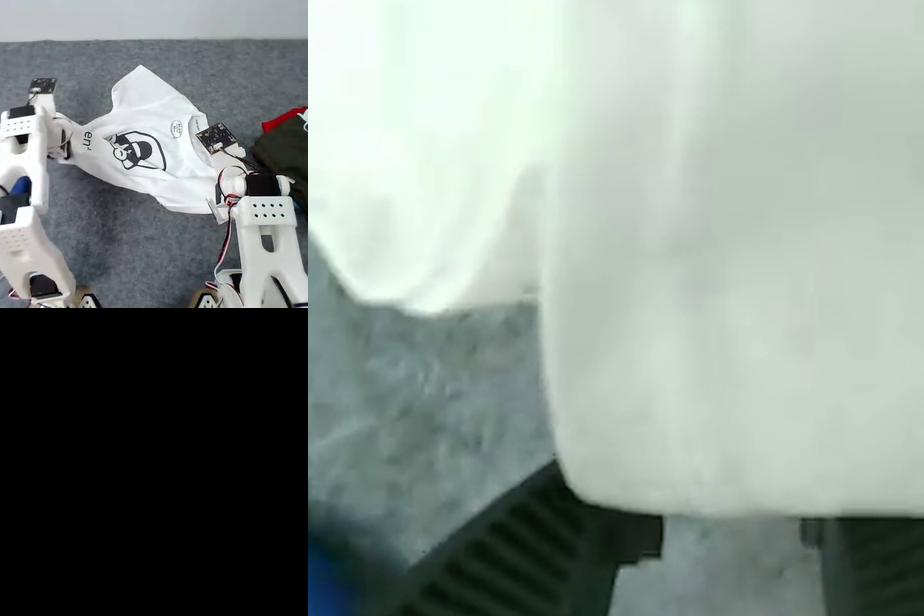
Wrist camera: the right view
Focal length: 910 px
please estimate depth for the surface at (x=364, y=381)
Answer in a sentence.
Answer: I'd estimate 14.4 centimeters.
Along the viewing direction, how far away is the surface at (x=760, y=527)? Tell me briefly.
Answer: Somewhere near 14.7 centimeters.
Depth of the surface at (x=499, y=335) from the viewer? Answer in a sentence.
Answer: I'd say 13.9 centimeters.
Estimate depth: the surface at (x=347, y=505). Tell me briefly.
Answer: 15.0 centimeters from the camera.
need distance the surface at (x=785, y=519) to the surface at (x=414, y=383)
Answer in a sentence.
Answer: I get 6.2 centimeters.
